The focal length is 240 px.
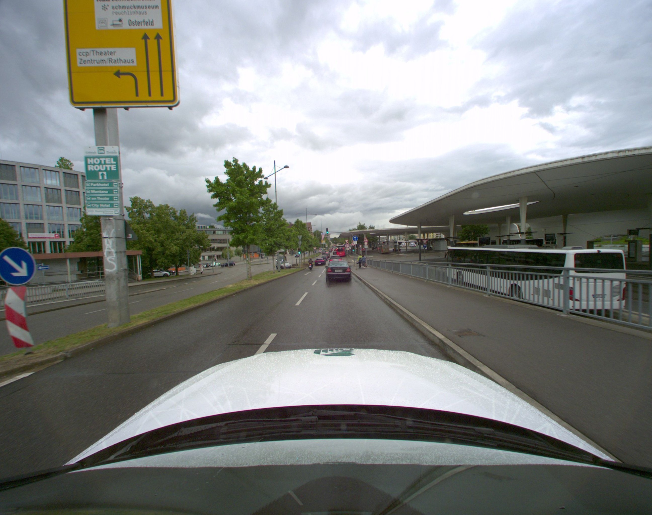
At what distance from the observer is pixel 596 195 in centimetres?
1936

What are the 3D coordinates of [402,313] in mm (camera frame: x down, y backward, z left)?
(1458, -6215, -1839)

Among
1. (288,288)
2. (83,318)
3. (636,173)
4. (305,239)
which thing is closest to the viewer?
(83,318)

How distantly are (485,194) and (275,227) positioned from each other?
1947cm

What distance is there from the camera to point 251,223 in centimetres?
1641

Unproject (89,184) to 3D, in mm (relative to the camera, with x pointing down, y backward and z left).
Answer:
(-1568, -5454, 5392)

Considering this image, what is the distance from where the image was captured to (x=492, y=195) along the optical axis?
18457mm

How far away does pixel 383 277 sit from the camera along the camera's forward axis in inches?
622

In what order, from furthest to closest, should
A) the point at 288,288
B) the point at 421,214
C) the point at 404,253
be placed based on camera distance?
the point at 404,253, the point at 421,214, the point at 288,288

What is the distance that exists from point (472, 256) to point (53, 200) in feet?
252

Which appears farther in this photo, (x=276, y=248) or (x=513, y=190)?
(x=276, y=248)

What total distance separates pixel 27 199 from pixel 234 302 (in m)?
69.7

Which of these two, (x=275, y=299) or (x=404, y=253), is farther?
(x=404, y=253)

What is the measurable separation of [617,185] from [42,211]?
8396 cm

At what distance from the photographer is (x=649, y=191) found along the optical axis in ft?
61.6

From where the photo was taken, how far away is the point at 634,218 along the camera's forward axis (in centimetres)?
3712

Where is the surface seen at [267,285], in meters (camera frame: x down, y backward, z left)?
(1.69, -14.20, 3.68)

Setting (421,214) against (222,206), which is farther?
(421,214)

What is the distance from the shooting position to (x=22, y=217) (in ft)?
155

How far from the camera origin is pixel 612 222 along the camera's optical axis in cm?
4008

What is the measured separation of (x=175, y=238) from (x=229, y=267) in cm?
2932

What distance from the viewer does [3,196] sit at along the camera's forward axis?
1805 inches

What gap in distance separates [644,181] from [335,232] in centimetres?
2979
